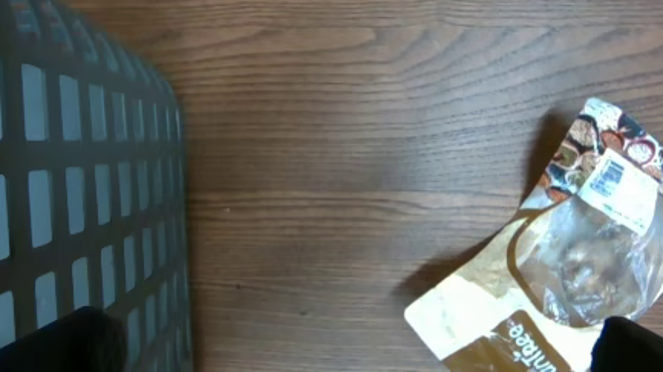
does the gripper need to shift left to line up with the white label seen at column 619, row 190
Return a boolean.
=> false
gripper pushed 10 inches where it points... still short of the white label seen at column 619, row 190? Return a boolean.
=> false
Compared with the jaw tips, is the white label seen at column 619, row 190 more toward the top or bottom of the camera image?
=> top
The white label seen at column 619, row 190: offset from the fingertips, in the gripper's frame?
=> 6.8 inches to the right; 3.4 inches down; 8.3 inches forward
